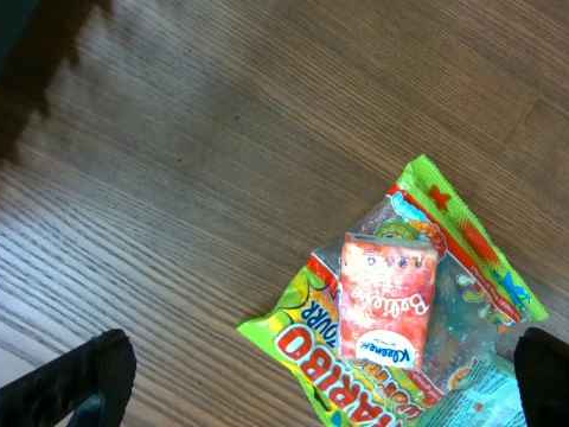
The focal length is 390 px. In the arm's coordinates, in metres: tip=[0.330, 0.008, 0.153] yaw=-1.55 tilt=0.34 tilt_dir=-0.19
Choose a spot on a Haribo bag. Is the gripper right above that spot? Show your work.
Haribo bag: at (364, 393)
Going straight down, the gripper lands at: (308, 233)
Error right in the picture ≈ 0.035 m
Error up in the picture ≈ -0.101 m
Picture right, in the arm's axes = (cos(yaw), sin(yaw)) = (cos(-1.55), sin(-1.55)) = (0.021, -1.000)
Picture up, in the arm's axes = (-sin(yaw), cos(yaw)) = (1.000, 0.021)
Move = error right × picture right + error up × picture up = 0.035 × (0.021, -1.000) + (-0.101) × (1.000, 0.021) = (-0.100, -0.037) m
Target = tip + move = (0.330, 0.008) + (-0.100, -0.037) = (0.230, -0.029) m
Length of the move = √((-0.100)² + (-0.037)²) = 0.107 m
Lined up (within 0.02 m)? 0.107 ≥ 0.02, so no
